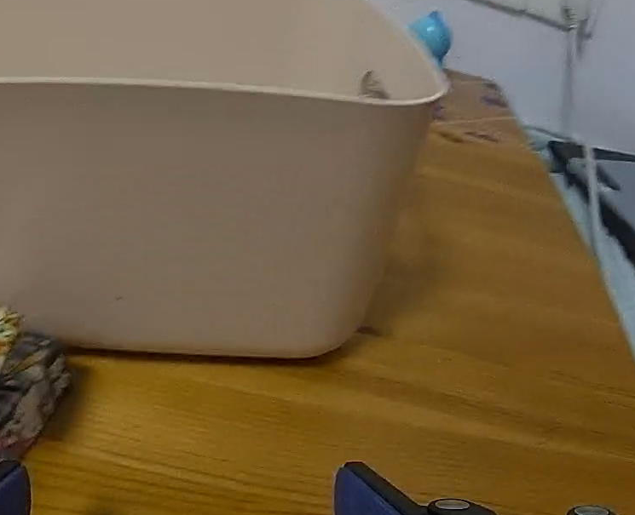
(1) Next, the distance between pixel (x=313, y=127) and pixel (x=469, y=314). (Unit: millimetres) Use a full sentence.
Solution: The distance separating pixel (x=313, y=127) and pixel (x=469, y=314) is roughly 162 millimetres.
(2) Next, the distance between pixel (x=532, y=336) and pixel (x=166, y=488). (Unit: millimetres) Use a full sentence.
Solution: The distance separating pixel (x=532, y=336) and pixel (x=166, y=488) is roughly 195 millimetres.
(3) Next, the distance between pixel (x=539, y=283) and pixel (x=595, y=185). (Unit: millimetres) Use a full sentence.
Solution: The distance separating pixel (x=539, y=283) and pixel (x=595, y=185) is roughly 249 millimetres.
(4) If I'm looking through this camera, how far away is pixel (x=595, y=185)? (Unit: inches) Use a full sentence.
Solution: Pixel (x=595, y=185) lies at roughly 21.3 inches from the camera.
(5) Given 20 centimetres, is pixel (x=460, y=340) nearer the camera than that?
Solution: Nope.
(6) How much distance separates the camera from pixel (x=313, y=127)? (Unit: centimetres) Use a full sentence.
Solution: Pixel (x=313, y=127) has a depth from the camera of 18.0 centimetres.
